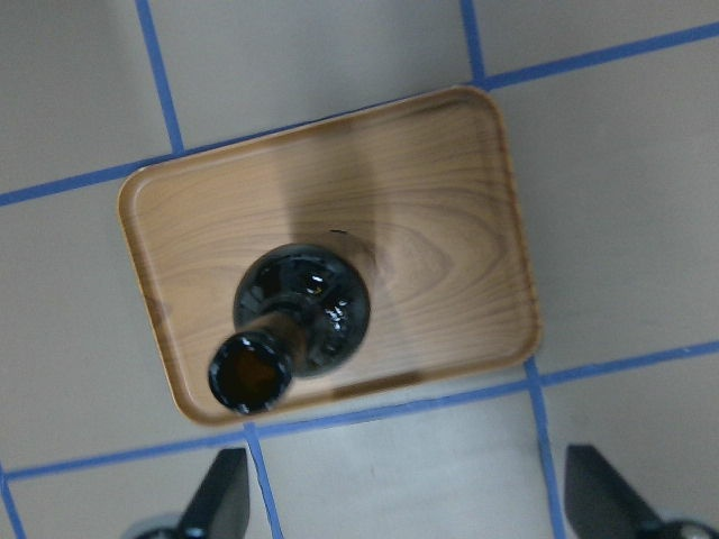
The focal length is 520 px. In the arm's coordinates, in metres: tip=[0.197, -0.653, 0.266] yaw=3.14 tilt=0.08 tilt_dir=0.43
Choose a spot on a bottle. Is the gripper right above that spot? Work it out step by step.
Bottle: pixel (300, 313)
Where the gripper would land: (400, 297)
Offset right in the picture ≈ -0.044 m
Offset up in the picture ≈ 0.030 m (measured in the arm's xy plane; from this camera angle, the point appears below the landing spot)
Picture right, in the arm's axes = (cos(yaw), sin(yaw)) = (cos(3.14), sin(3.14)) = (-1.000, 0.002)
Picture up, in the arm's axes = (-sin(yaw), cos(yaw)) = (-0.002, -1.000)
Move = offset right × picture right + offset up × picture up = -0.044 × (-1.000, 0.002) + 0.030 × (-0.002, -1.000) = (0.044, -0.030) m
Target = tip + move = (0.197, -0.653) + (0.044, -0.030) = (0.241, -0.683) m
Length of the move = √(0.044² + (-0.030)²) = 0.053 m
Lined up (within 0.02 m)? 0.053 ≥ 0.02, so no
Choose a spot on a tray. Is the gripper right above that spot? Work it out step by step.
Tray: pixel (410, 174)
Where the gripper would land: (400, 297)
Offset right in the picture ≈ 0.008 m
Offset up in the picture ≈ 0.098 m
Picture right, in the arm's axes = (cos(yaw), sin(yaw)) = (cos(3.14), sin(3.14)) = (-1.000, 0.002)
Picture up, in the arm's axes = (-sin(yaw), cos(yaw)) = (-0.002, -1.000)
Move = offset right × picture right + offset up × picture up = 0.008 × (-1.000, 0.002) + 0.098 × (-0.002, -1.000) = (-0.008, -0.098) m
Target = tip + move = (0.197, -0.653) + (-0.008, -0.098) = (0.189, -0.751) m
Length of the move = √((-0.008)² + (-0.098)²) = 0.098 m
Lined up (within 0.02 m)? 0.098 ≥ 0.02, so no
